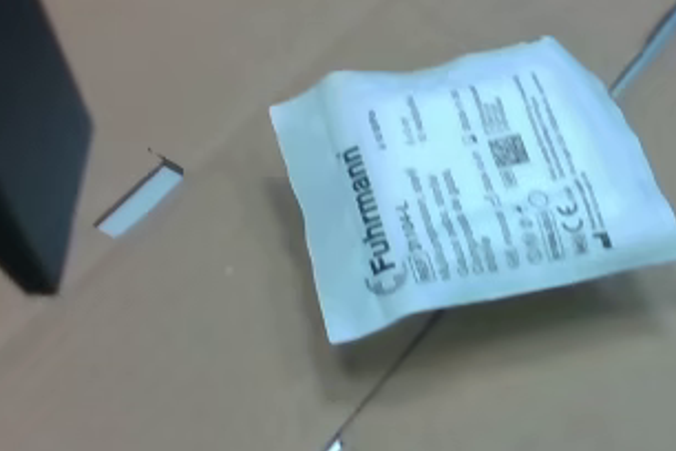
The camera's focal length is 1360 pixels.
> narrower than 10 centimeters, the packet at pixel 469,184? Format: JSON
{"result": true}
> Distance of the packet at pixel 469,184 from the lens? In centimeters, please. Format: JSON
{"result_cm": 32.2}
